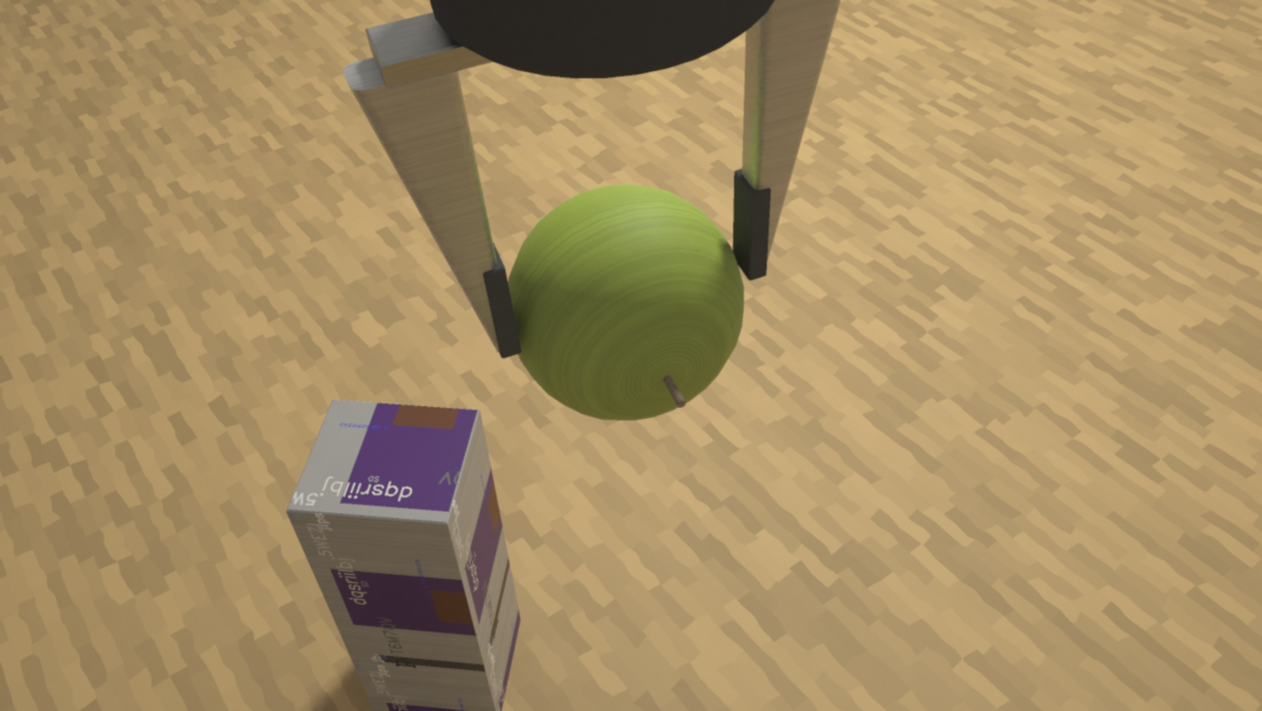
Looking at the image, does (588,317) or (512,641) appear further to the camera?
(512,641)

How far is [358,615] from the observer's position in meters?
0.505

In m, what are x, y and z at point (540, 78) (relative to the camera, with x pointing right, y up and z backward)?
(-0.090, 0.274, -1.039)

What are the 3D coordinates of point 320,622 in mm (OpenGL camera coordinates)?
(-185, -159, -623)

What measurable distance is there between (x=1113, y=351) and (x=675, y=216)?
58.5 centimetres

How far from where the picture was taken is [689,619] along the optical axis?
61.8cm

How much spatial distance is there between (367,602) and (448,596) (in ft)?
0.140

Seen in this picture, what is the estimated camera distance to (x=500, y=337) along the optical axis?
0.283 meters

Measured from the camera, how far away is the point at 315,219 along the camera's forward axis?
35.08 inches

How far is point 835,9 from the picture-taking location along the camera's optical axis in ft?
0.819

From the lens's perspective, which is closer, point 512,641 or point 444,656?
point 444,656

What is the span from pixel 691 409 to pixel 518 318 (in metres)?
0.451

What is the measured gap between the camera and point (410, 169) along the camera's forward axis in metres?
0.237

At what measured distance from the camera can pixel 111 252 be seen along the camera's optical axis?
0.867 meters

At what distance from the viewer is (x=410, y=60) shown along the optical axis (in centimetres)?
21.6

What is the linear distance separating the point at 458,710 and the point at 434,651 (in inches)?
2.53

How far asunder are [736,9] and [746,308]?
603 mm

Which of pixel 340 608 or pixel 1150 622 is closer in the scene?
pixel 340 608

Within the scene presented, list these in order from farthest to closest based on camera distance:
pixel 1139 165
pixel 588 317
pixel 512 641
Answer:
pixel 1139 165, pixel 512 641, pixel 588 317

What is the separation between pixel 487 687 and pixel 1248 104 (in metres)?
0.883

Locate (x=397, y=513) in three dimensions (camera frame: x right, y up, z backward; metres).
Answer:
(-0.099, -0.067, -0.444)

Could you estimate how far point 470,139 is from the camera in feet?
0.782

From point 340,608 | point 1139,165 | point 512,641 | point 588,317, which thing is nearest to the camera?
point 588,317
